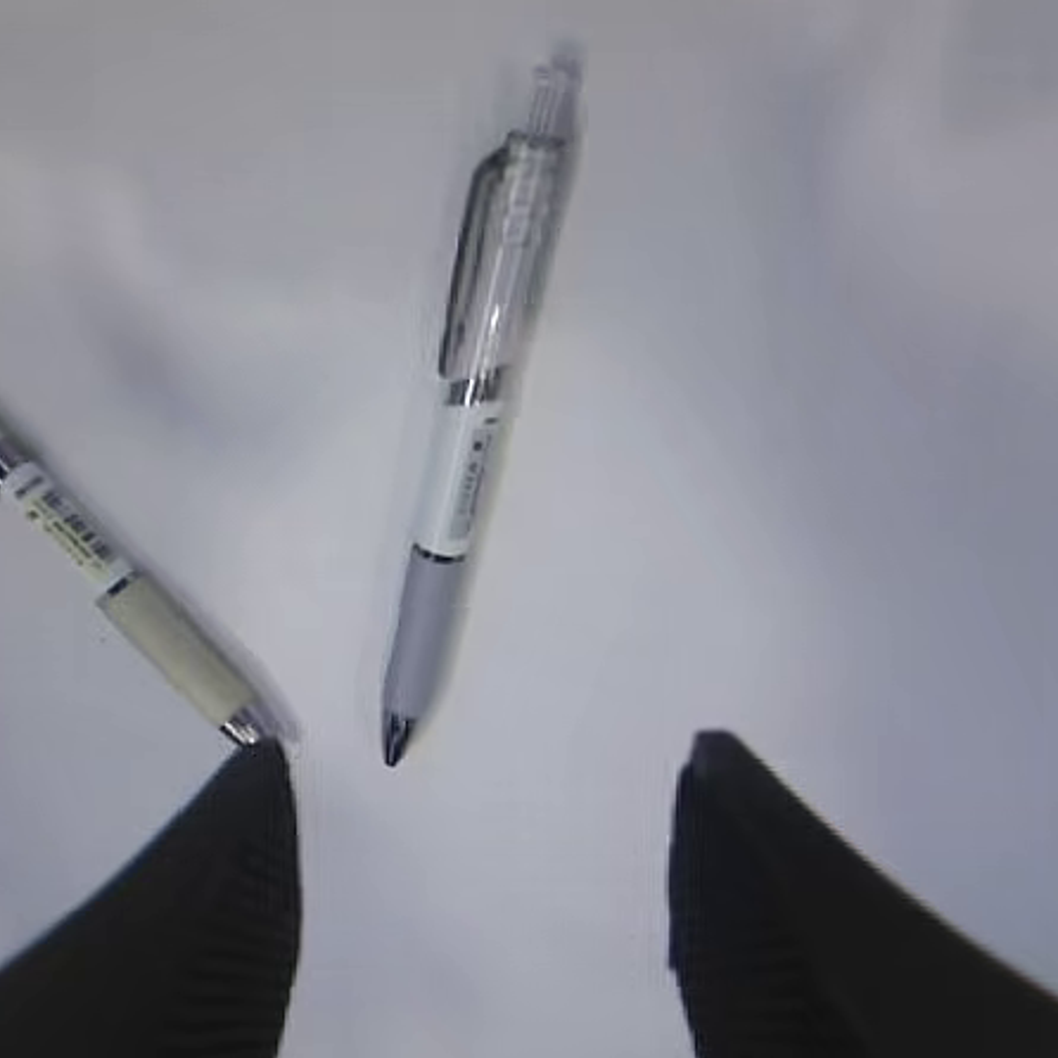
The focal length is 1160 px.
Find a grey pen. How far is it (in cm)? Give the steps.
Location: (470, 461)
Opposite edges: (382, 740), (552, 59)
Apparent span = sqrt((552 - 382)^2 + (740 - 59)^2) = 702 px
Real span ≈ 14.4 cm
Depth = focal length * real span / apparent span = 1160 * 14.4 / 702 = 23.8 cm
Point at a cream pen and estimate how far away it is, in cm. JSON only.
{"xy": [48, 520], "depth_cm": 26.0}
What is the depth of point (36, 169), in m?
0.245
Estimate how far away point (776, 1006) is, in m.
0.086
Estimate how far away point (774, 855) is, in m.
0.091
